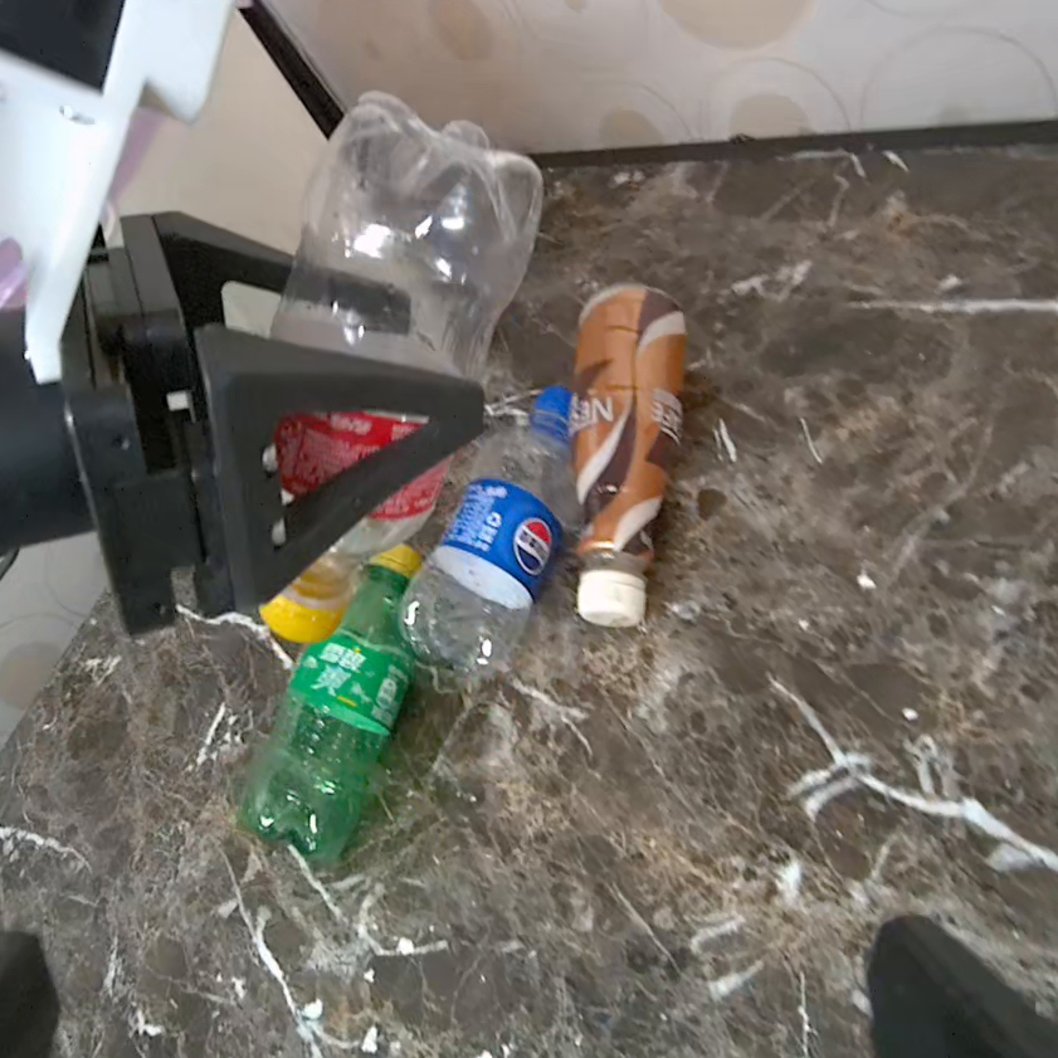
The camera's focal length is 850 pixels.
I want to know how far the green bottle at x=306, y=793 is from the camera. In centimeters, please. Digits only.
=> 42
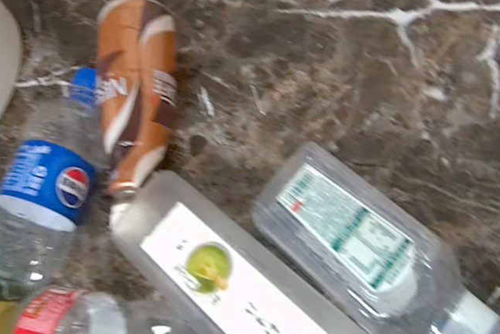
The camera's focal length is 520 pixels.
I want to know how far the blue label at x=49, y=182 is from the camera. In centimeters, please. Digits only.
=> 36
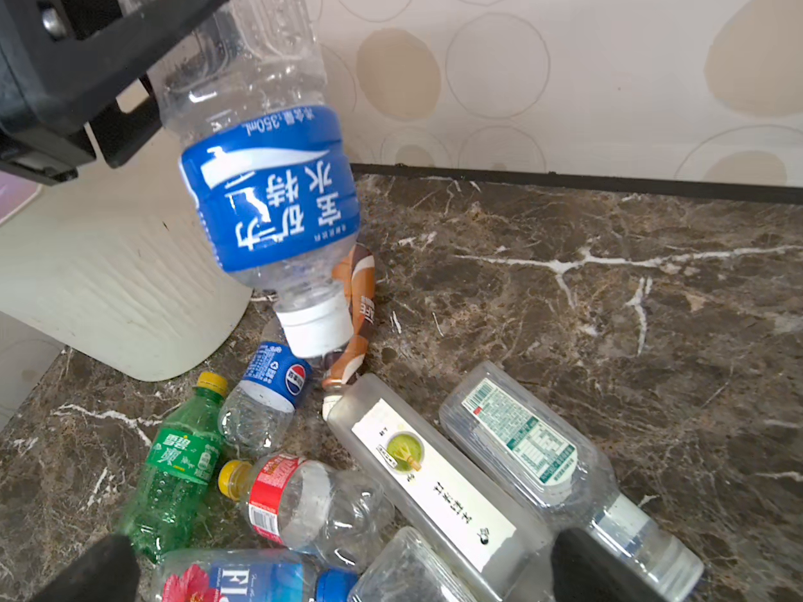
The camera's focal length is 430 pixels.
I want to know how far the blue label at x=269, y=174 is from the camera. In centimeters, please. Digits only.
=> 15
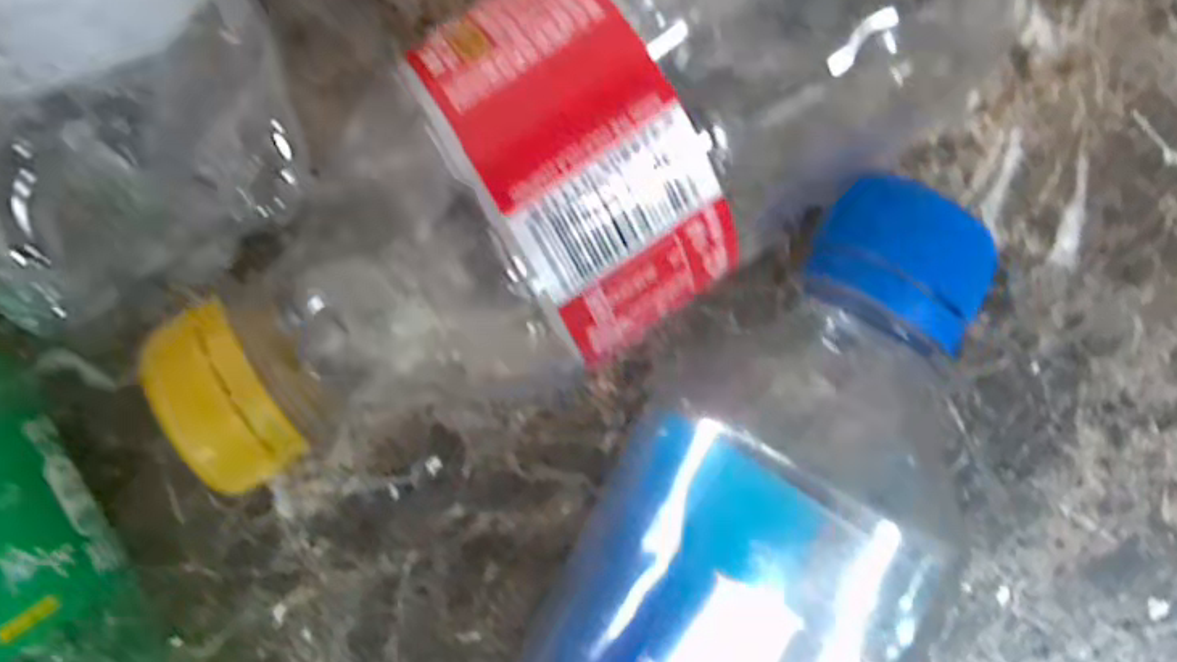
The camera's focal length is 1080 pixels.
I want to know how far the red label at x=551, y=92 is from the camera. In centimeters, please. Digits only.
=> 16
